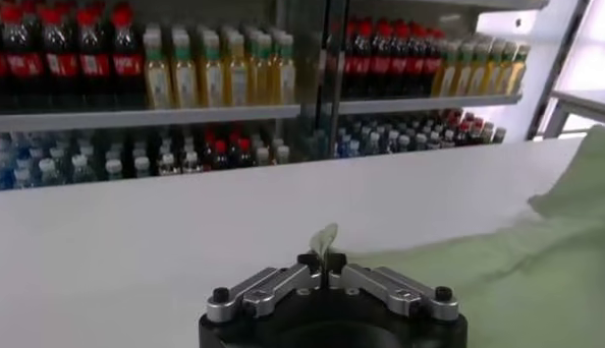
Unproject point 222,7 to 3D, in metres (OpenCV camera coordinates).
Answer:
(-0.272, -0.566, 1.135)

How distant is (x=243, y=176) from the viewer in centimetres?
48.6

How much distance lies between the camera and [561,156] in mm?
663

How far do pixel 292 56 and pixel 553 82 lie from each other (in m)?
1.036

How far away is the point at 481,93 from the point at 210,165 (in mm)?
1063

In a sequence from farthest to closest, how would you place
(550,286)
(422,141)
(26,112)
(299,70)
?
(422,141) → (299,70) → (26,112) → (550,286)

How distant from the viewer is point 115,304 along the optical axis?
0.919ft

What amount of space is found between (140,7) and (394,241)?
3.573ft

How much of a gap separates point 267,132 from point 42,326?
3.309 ft

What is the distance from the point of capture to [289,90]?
40.22 inches

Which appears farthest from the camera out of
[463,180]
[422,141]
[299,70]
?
[422,141]

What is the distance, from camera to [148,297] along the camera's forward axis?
0.289 metres

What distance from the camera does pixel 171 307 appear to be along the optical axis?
28.2cm

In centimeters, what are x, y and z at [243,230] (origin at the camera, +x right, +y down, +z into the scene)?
(-6.6, 6.4, 38.1)

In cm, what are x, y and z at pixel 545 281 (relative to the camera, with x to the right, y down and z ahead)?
(24.5, 10.8, 33.3)

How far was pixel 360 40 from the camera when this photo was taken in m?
1.054

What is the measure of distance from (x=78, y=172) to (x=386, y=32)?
3.312 feet

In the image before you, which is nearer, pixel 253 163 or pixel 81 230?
pixel 81 230

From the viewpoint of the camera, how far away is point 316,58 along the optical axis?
93.6 cm

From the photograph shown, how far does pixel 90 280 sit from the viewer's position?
11.83 inches

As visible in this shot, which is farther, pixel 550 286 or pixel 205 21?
pixel 205 21

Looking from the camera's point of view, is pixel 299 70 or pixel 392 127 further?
pixel 392 127

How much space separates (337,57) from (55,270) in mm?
796
